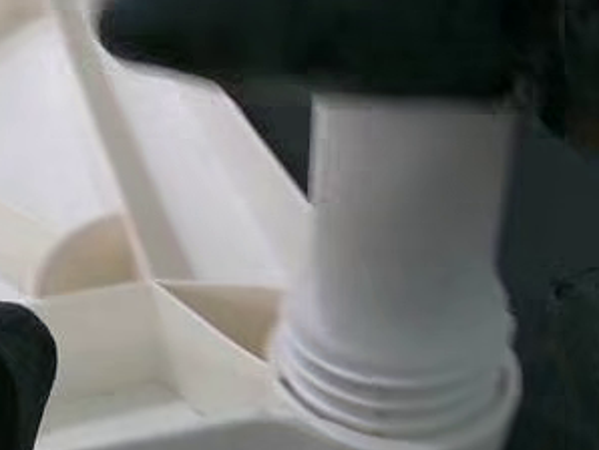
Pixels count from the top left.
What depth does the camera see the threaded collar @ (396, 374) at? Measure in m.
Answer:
0.17 m
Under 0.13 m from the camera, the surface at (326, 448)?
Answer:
no
